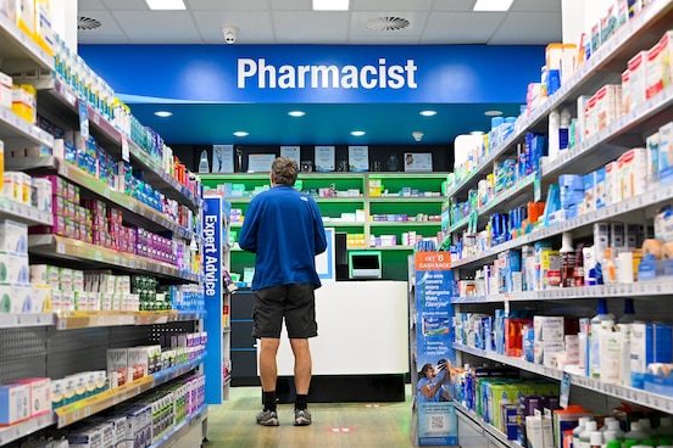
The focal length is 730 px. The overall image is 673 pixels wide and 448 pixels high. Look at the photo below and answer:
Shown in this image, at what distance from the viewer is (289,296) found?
615 cm

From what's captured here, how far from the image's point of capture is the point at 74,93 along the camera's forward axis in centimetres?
317

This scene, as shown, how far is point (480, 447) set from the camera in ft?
15.1

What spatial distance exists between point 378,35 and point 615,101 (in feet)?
19.5

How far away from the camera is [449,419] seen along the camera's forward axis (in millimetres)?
5378

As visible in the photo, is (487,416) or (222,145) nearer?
(487,416)

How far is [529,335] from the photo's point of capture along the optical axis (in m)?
3.81

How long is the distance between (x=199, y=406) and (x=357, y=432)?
132 cm

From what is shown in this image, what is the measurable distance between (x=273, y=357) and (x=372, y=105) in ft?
12.9

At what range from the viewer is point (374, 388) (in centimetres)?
773

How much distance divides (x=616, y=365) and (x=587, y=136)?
998 mm

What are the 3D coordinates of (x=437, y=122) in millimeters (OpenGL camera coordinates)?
(1374, 1377, -9948)

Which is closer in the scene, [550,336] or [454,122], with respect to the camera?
[550,336]

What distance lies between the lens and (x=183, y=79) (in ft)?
28.9

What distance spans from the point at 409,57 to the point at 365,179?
3.00 m

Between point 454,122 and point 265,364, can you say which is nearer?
point 265,364

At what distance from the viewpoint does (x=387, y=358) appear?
25.0ft

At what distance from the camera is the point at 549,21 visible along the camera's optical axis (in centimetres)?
814

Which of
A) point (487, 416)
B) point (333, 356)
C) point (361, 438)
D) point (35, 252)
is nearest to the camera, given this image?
point (35, 252)

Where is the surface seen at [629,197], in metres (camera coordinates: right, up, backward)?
(1.05, 0.09, -2.56)

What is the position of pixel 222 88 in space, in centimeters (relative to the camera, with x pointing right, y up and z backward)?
(-134, 160, -880)

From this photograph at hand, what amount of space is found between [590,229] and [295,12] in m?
5.25

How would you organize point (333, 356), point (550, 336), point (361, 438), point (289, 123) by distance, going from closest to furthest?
1. point (550, 336)
2. point (361, 438)
3. point (333, 356)
4. point (289, 123)
